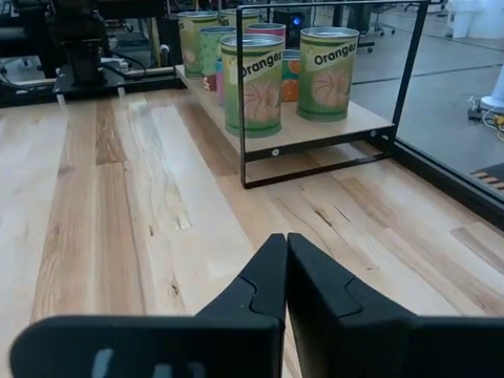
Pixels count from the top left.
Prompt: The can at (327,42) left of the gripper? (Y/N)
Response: N

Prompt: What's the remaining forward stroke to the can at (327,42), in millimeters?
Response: Approximately 322 millimeters.

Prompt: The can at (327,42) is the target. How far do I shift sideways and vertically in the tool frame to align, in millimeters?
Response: Right 73 millimeters, then up 78 millimeters.

